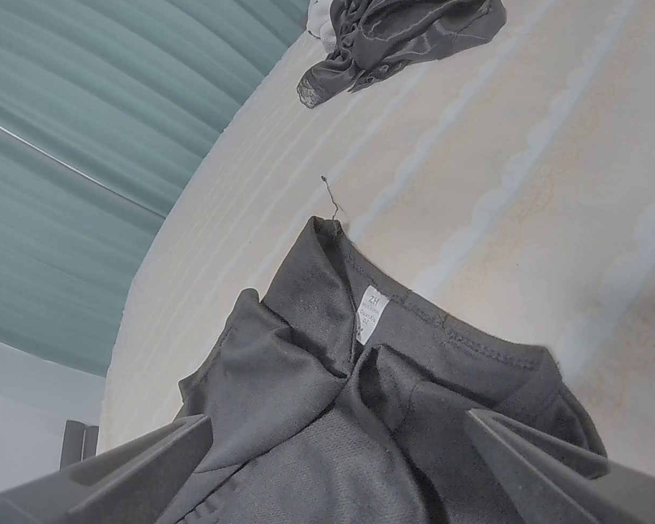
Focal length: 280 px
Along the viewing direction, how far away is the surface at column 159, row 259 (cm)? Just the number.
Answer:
86.1
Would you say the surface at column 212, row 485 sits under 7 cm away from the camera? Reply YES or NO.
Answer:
NO
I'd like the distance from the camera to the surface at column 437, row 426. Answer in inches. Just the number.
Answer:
3.7
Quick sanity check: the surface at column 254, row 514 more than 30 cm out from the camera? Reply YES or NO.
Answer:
NO
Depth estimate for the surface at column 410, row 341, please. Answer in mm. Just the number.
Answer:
135
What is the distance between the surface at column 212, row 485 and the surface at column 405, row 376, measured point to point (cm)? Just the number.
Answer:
18.1
